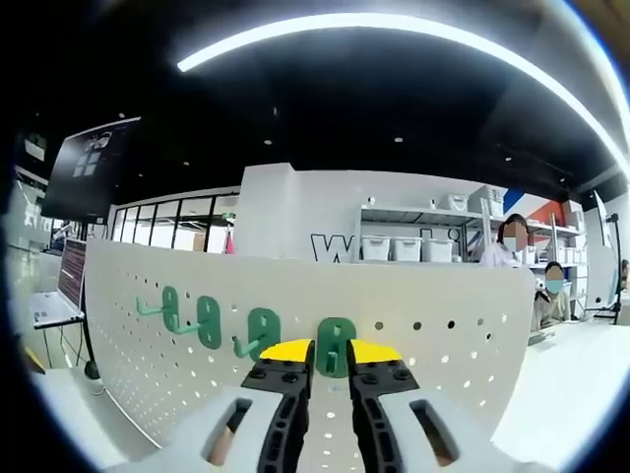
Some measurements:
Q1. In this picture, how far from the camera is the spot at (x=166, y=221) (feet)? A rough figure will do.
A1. 12 feet

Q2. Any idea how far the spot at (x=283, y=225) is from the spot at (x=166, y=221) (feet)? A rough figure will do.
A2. 11 feet

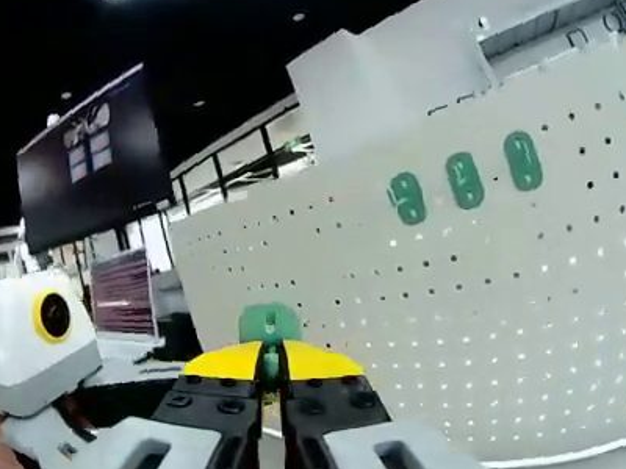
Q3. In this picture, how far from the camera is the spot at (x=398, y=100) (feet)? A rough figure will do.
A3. 8 feet

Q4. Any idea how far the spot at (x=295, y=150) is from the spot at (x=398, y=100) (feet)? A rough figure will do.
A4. 5 feet

